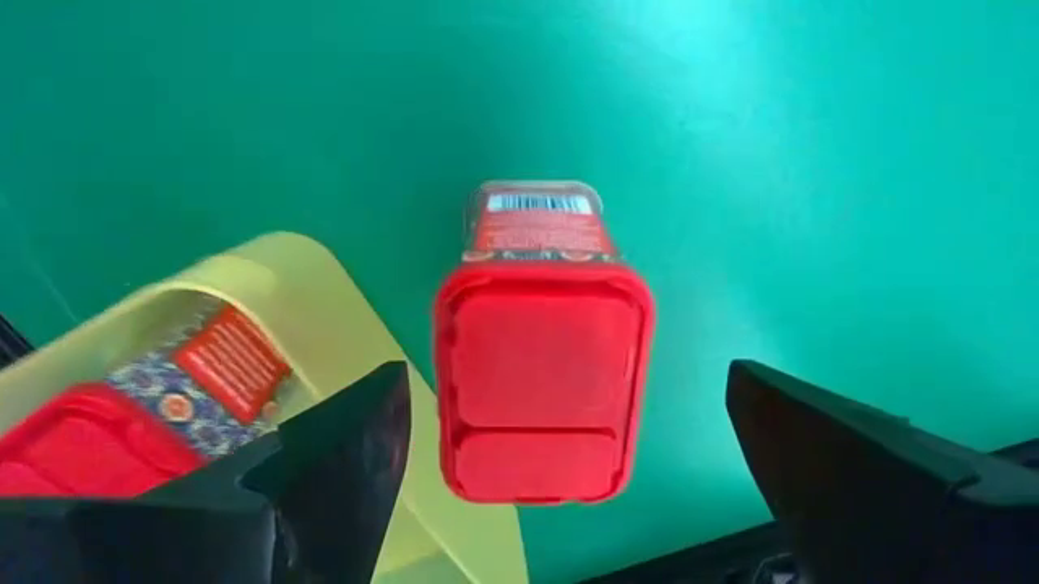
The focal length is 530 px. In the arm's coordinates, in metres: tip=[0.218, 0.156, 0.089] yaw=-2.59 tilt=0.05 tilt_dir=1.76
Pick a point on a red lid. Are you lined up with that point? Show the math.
Red lid: pixel (543, 323)
Going straight down, the gripper lands at: (572, 357)
Error right in the image ≈ -0.008 m
Error up in the image ≈ 0.008 m
Image right, in the arm's axes = (cos(yaw), sin(yaw)) = (cos(-2.59), sin(-2.59)) = (-0.852, -0.524)
Image up, in the arm's axes = (-sin(yaw), cos(yaw)) = (0.524, -0.852)
Move = error right · image right + error up · image up = -0.008 · (-0.852, -0.524) + 0.008 · (0.524, -0.852) = (0.011, -0.003) m
Target = tip + move = (0.218, 0.156) + (0.011, -0.003) = (0.229, 0.153) m
Length of the move = √(0.011² + (-0.003)²) = 0.011 m
Lined up (within 0.02 m)? 0.011 < 0.02, so yes
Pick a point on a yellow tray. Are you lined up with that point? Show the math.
Yellow tray: pixel (280, 276)
Going straight down, the gripper lands at: (572, 357)
Error right in the image ≈ -0.084 m
Error up in the image ≈ 0.005 m
Image right, in the arm's axes = (cos(yaw), sin(yaw)) = (cos(-2.59), sin(-2.59)) = (-0.852, -0.524)
Image up, in the arm's axes = (-sin(yaw), cos(yaw)) = (0.524, -0.852)
Move = error right · image right + error up · image up = -0.084 · (-0.852, -0.524) + 0.005 · (0.524, -0.852) = (0.074, 0.040) m
Target = tip + move = (0.218, 0.156) + (0.074, 0.040) = (0.292, 0.196) m
Length of the move = √(0.074² + 0.040²) = 0.084 m
Lined up (within 0.02 m)? 0.084 ≥ 0.02, so no
